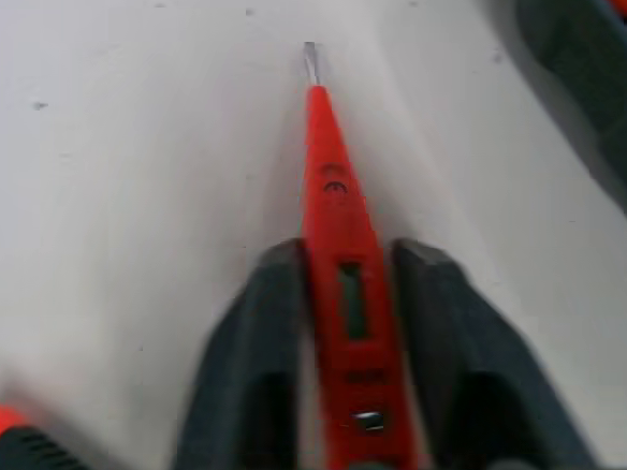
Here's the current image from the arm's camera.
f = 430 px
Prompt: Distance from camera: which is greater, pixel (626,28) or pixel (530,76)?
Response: It's pixel (530,76).

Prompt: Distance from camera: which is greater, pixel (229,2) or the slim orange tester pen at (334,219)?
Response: It's pixel (229,2).

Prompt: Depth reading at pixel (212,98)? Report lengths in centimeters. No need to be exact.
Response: Its depth is about 11 cm.

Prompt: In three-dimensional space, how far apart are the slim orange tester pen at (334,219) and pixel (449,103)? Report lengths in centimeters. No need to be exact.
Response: Approximately 5 cm.

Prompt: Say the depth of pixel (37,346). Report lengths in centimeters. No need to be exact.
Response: 10 cm or so.

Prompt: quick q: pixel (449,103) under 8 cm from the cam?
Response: No.

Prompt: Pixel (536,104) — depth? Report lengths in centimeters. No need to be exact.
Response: It's 11 cm away.

